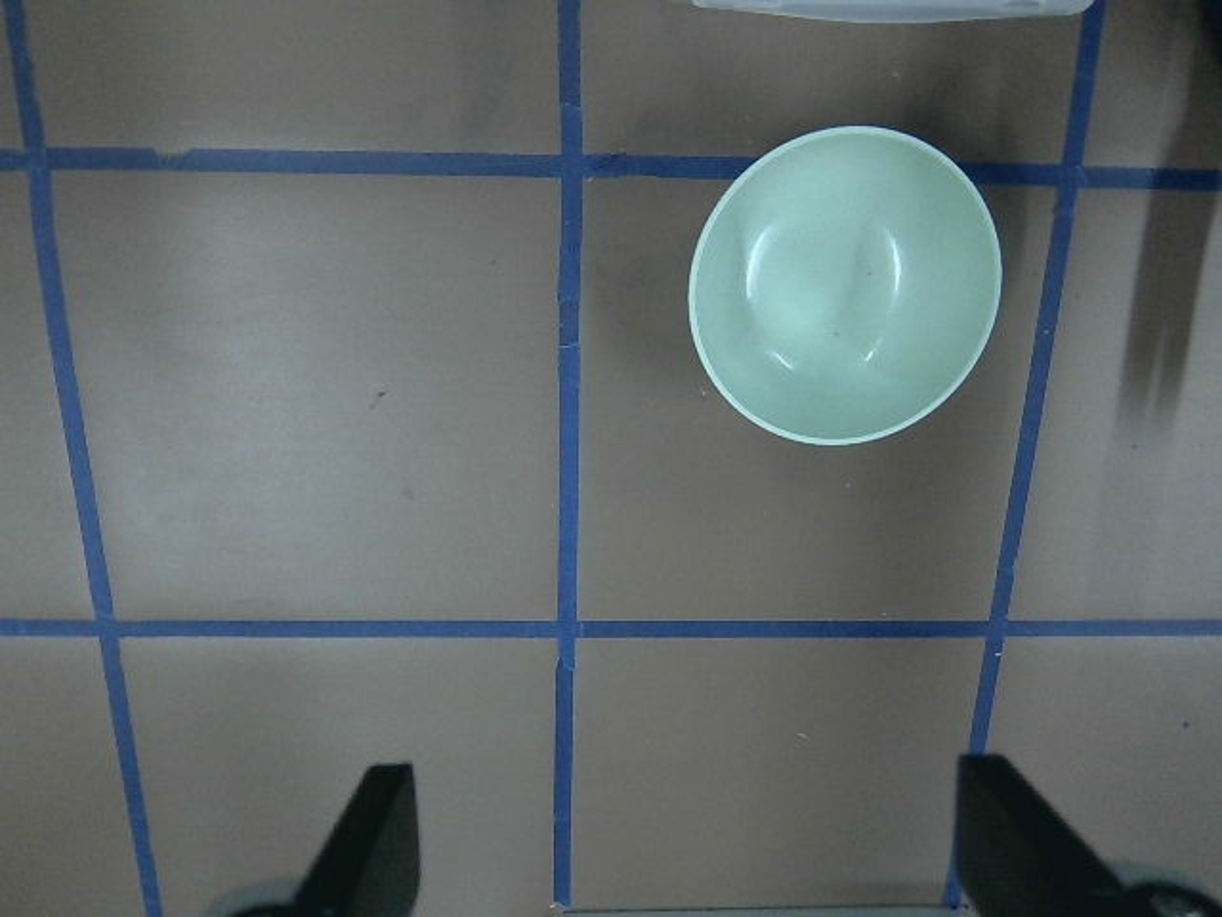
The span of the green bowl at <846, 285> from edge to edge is 13.4 centimetres.
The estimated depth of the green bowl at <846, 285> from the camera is 43.3 centimetres.
